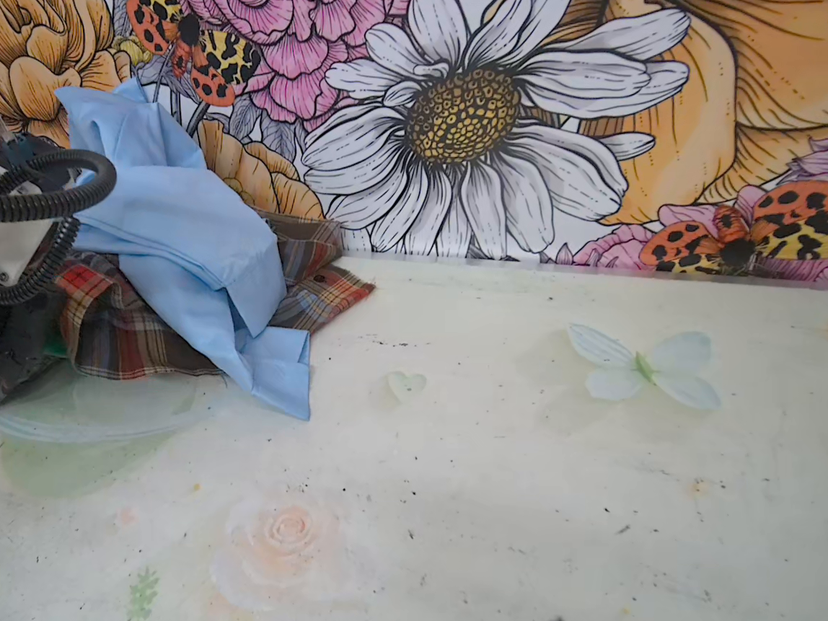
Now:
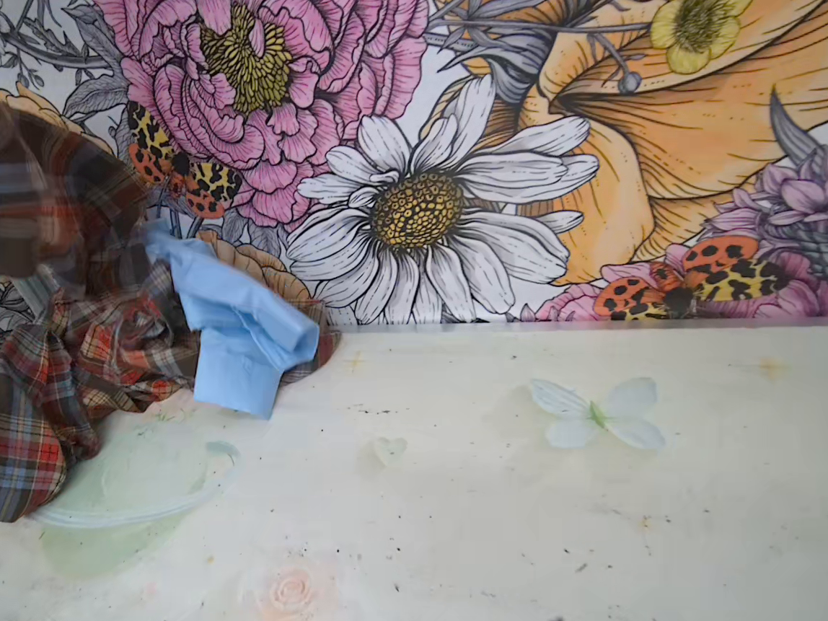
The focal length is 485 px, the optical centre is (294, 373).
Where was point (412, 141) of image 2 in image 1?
[473, 25]
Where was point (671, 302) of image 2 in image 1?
[727, 256]
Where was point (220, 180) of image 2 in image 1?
[234, 56]
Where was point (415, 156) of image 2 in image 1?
[472, 45]
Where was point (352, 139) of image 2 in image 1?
[400, 15]
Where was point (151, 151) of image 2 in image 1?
[155, 9]
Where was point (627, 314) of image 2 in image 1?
[675, 266]
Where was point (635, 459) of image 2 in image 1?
[686, 418]
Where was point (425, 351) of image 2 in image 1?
[450, 284]
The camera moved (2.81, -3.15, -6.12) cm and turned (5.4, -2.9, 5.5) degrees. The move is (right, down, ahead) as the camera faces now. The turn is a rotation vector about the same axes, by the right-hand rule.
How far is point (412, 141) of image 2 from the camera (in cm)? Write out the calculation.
In image 1: (473, 25)
Lens distortion: small, but non-square pixels can throw off triangulation
Depth by eye ≈ 48.7 cm
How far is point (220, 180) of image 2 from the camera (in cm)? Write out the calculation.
In image 1: (234, 56)
Lens distortion: small, but non-square pixels can throw off triangulation
Depth by eye ≈ 59.4 cm
